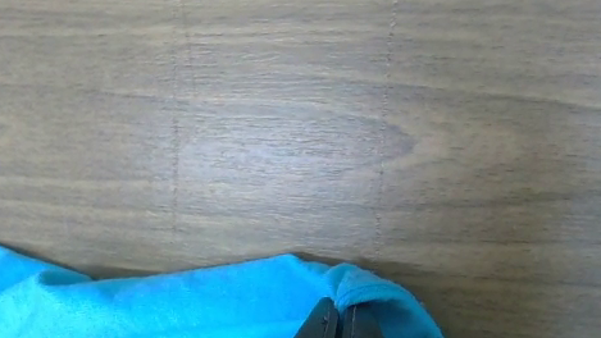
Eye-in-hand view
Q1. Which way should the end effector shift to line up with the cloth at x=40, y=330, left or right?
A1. Hmm, left.

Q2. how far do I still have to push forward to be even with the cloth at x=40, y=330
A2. 0.5 inches from the fingertips.

